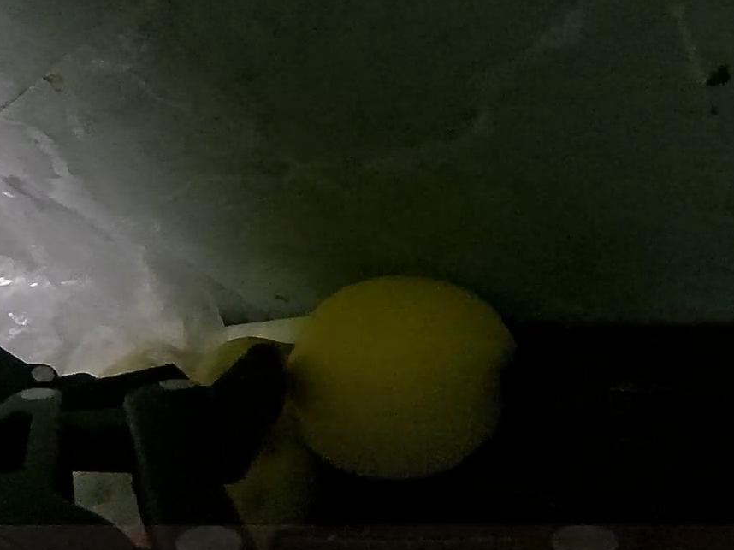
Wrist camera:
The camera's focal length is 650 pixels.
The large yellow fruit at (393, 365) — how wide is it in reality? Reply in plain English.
Roughly 5.1 cm.
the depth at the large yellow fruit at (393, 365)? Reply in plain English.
Roughly 14.1 cm.
